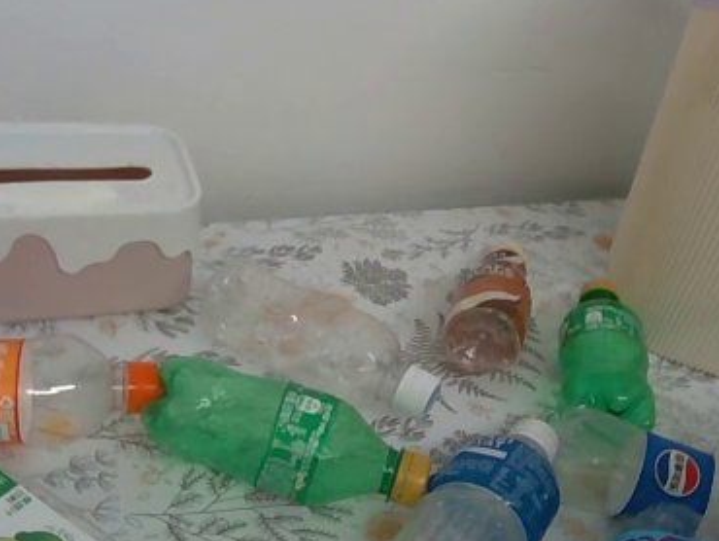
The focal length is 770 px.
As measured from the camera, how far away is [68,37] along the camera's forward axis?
0.58m

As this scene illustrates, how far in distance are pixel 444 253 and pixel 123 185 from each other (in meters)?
0.29

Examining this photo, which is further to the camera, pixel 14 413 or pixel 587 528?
pixel 587 528

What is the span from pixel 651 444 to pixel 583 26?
1.534ft

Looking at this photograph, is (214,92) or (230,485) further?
(214,92)

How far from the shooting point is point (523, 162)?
0.83 metres

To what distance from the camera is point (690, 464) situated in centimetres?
43.6

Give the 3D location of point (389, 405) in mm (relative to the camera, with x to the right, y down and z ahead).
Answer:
(19, 86, 482)

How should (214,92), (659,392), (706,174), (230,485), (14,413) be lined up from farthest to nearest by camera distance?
(214,92) > (659,392) > (706,174) > (230,485) > (14,413)

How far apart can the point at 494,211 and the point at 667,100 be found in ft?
0.76

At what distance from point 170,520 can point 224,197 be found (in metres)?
0.36

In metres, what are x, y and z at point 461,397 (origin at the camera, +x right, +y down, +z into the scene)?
(0.072, 0.090, 0.534)

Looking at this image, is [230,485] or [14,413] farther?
[230,485]

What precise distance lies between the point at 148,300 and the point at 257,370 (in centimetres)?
9.4

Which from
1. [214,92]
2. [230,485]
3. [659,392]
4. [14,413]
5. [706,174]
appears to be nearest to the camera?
[14,413]

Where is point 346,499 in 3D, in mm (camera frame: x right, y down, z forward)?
(-7, 134, 443)

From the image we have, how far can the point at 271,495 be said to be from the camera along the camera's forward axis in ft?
1.43

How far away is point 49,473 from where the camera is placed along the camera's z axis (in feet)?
1.38

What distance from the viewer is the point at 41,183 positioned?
501 mm

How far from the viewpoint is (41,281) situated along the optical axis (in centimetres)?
49.4

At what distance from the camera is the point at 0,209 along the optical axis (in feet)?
1.54

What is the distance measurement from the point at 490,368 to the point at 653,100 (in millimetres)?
466

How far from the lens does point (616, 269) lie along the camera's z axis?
0.63m
